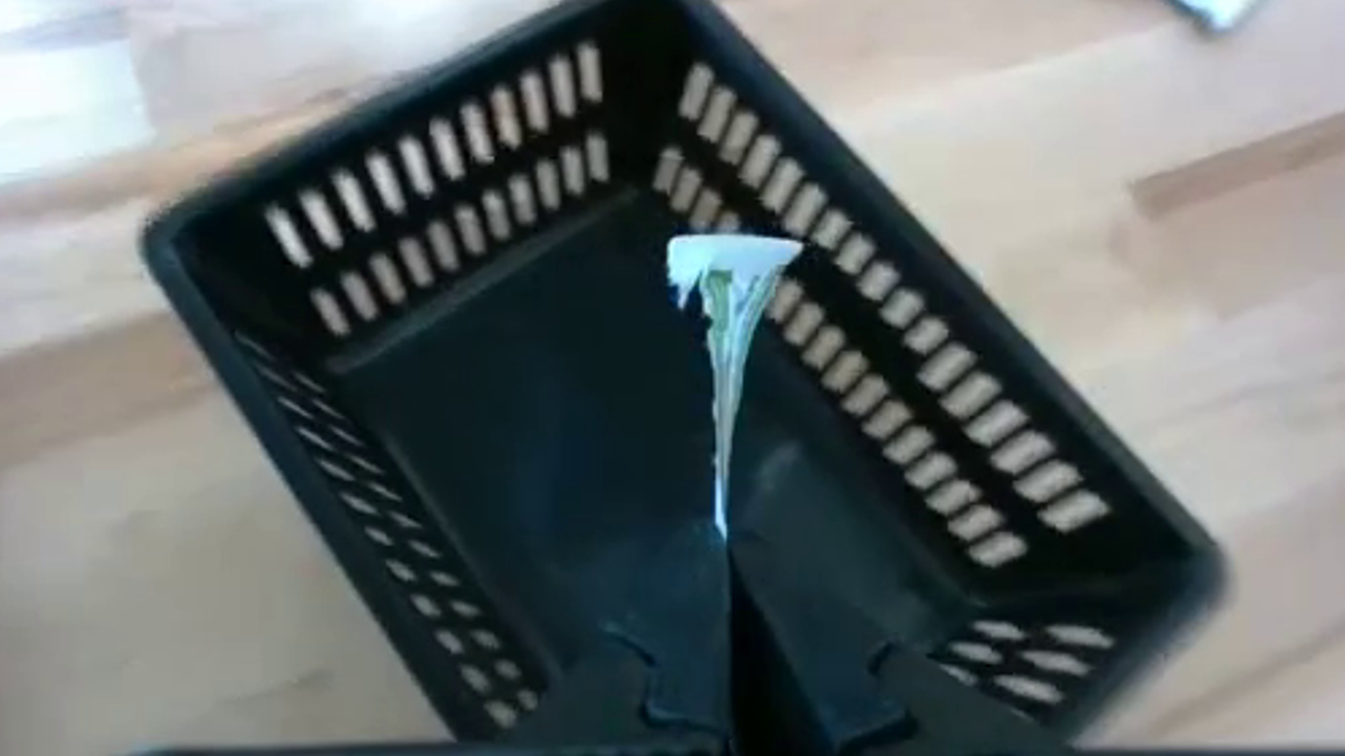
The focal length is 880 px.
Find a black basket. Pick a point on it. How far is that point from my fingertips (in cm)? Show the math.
Where the fingertips would meet: at (734, 565), depth ≈ 11.0 cm
Black basket: at (409, 274), depth ≈ 18.8 cm
Ahead = object depth − fingertip depth = 18.8 − 11.0 = 7.8 cm
Right of the fingertips ≈ -6.2 cm
Down from the fingertips ≈ -4.9 cm
Straight-line distance = √(ahead² + right² + down²) = √(7.8² + (-6.2)² + (-4.9)²) = 11.1 cm
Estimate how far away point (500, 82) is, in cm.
16.7
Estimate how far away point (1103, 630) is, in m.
0.146
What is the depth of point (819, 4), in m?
0.243
